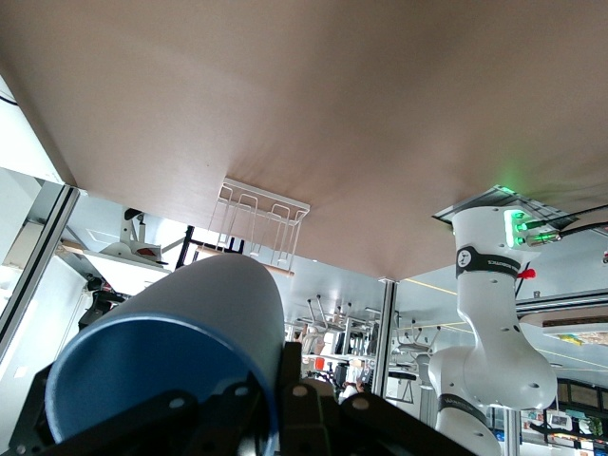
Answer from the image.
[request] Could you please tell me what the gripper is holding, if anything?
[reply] A cup
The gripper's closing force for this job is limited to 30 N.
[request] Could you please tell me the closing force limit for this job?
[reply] 30 N
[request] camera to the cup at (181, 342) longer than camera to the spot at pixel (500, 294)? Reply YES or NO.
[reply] NO
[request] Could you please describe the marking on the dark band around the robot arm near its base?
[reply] The dark band has a round, light-coloured logo on it.
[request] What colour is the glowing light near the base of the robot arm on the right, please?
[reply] The glowing light is green.
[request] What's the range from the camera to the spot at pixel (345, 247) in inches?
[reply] about 47.4 inches
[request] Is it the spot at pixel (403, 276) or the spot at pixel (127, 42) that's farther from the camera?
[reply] the spot at pixel (403, 276)
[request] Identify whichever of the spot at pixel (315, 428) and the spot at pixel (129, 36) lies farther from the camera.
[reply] the spot at pixel (129, 36)
